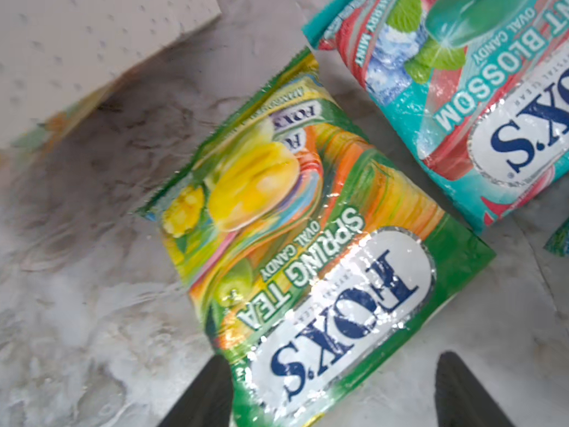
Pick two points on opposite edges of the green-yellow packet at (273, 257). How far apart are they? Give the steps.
True size ≈ 13.8 cm
Edges: (187, 163), (375, 370)
Size in the image = √((375 − 187)² + (370 − 163)²) = 280 px
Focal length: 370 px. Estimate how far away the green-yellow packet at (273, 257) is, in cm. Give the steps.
Depth = focal length × true size ÷ size in the image = 370 × 13.8 ÷ 280 = 18.2 cm
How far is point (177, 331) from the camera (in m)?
0.211
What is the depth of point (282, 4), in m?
0.260
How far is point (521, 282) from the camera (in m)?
0.169
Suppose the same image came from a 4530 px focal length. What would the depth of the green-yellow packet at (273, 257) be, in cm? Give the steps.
Depth = focal length × true size ÷ size in the image = 4530 × 13.8 ÷ 280 = 223.3 cm
